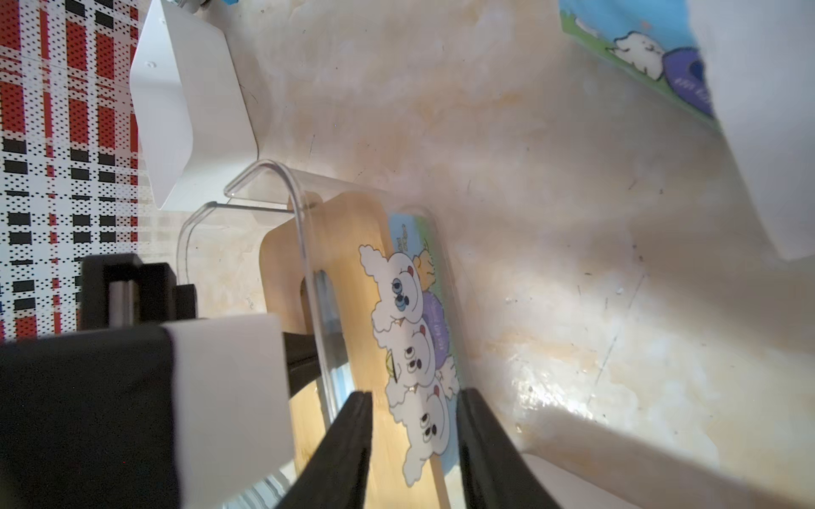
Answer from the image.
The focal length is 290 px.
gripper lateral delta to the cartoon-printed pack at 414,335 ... Right: 0.1 cm.
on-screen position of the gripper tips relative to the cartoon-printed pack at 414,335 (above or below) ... Below.
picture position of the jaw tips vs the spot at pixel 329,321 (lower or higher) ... Lower.
